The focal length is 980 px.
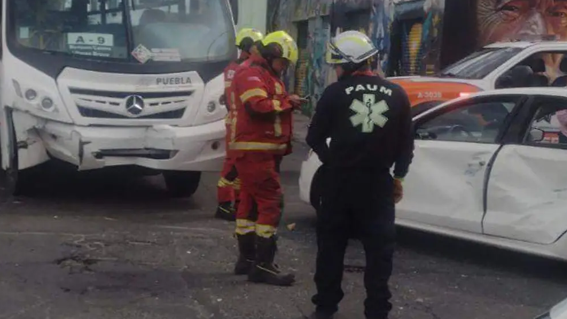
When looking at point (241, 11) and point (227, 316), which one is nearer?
point (227, 316)

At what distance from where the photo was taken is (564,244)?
6980mm

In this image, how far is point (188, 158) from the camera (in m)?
9.69

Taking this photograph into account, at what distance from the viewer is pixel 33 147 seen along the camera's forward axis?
9660mm

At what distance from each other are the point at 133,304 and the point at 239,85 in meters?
1.66

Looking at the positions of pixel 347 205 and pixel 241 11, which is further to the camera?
pixel 241 11

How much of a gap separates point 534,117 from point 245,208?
7.73 ft

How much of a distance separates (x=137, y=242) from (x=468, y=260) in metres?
2.71

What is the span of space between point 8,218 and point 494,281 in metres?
4.48

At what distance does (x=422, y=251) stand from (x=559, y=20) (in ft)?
34.5

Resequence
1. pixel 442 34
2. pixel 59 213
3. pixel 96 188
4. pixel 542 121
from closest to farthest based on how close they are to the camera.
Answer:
pixel 542 121
pixel 59 213
pixel 96 188
pixel 442 34

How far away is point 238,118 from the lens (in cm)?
682

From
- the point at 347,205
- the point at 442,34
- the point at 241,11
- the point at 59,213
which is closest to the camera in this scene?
the point at 347,205

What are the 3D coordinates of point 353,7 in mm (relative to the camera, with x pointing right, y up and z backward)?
(1707, 3700, -23910)

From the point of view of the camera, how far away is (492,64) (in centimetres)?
1139

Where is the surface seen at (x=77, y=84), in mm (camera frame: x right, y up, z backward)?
(-2011, 732, -9643)

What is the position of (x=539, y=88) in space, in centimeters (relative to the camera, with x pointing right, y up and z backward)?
(202, 56, -770)

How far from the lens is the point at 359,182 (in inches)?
225

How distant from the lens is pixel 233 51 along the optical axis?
10513 mm

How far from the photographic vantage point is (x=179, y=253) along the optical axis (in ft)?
25.7

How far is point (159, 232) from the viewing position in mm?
8690

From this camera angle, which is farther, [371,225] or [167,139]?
[167,139]

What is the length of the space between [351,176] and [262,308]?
116cm
